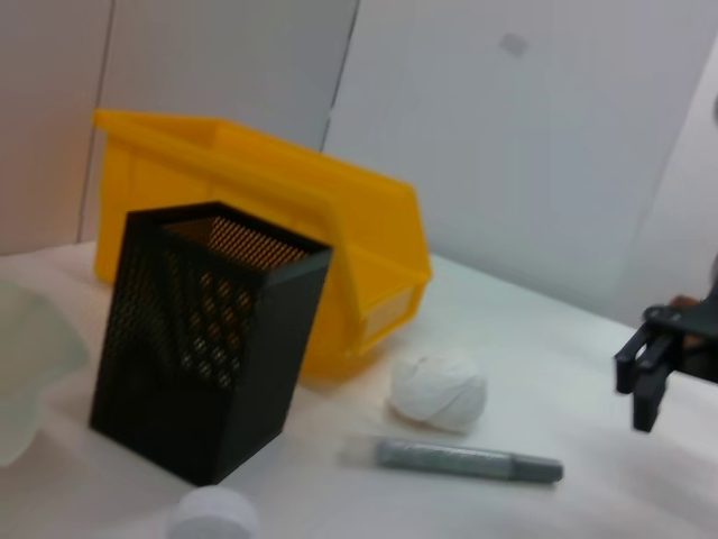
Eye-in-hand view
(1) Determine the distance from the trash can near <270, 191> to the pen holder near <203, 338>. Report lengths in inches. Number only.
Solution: 5.6
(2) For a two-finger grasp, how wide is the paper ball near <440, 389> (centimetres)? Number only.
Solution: 5.8
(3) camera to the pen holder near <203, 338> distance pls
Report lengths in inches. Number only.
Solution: 11.6
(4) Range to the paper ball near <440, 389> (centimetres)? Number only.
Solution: 40.0
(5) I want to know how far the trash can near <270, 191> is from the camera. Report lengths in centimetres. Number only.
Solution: 41.2
